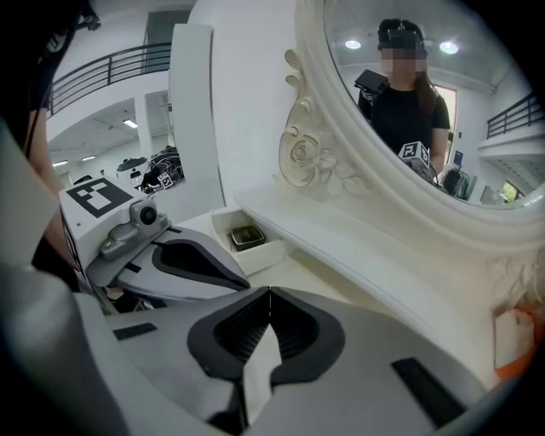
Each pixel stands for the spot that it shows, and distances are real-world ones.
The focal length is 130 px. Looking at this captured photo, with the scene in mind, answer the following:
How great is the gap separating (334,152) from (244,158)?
1.405ft

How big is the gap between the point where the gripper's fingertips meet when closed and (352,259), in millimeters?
108

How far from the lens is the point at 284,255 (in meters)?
0.249

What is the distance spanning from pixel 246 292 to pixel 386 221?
22.0 centimetres

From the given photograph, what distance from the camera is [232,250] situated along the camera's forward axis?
24.9cm

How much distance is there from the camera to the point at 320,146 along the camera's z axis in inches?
8.12

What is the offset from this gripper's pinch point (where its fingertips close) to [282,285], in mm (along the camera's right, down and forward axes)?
(24, 55, 100)

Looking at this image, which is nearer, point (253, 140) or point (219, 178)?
point (253, 140)

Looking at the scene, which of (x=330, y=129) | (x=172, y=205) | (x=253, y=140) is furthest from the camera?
(x=172, y=205)

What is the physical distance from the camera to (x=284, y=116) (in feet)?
0.932

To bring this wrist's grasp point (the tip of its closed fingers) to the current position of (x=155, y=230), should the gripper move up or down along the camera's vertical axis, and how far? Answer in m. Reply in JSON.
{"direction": "up", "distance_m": 0.045}

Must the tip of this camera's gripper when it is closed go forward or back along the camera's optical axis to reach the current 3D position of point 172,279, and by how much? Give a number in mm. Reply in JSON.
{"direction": "back", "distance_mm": 30}

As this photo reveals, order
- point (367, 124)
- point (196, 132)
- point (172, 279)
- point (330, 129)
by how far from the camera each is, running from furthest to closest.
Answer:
point (196, 132) > point (330, 129) > point (367, 124) > point (172, 279)

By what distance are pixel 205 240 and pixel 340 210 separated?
227 mm

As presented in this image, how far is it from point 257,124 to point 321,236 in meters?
0.429

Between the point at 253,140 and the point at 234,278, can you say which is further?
the point at 253,140

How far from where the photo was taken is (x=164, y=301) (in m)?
0.066

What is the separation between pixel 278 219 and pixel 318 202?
0.107m

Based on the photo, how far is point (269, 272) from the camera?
0.751 ft

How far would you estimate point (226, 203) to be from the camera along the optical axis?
1.000m

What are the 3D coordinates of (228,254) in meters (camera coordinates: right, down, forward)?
(-0.044, 0.032, 0.124)

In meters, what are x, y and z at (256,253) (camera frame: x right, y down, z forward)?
(-0.024, 0.048, 0.195)

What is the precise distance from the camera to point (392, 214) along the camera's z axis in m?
0.152

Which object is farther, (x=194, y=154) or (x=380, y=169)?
(x=194, y=154)

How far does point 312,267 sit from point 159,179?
3.201 feet

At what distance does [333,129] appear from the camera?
17.1 cm

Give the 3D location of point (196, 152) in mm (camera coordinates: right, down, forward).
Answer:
(-500, -460, 713)
